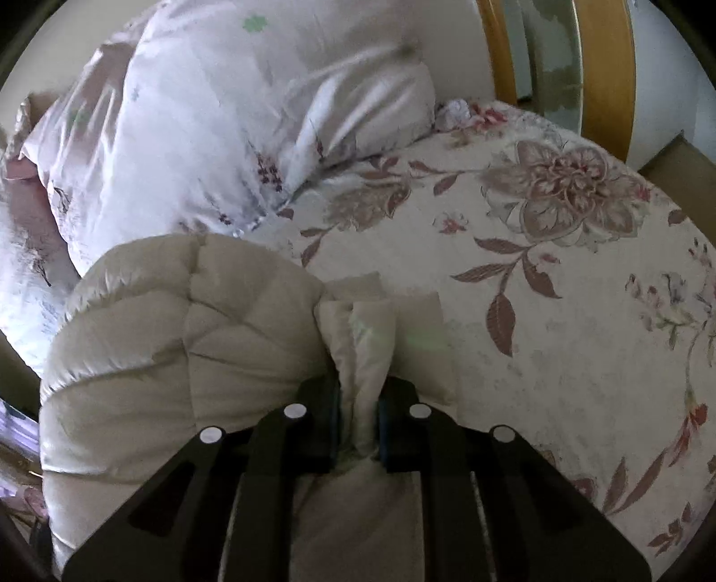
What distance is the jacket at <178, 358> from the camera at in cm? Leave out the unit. 10.0
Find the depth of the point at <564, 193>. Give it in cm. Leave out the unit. 17.1
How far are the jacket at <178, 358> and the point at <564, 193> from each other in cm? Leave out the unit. 28.7
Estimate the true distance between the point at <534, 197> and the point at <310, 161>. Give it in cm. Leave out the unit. 20.1
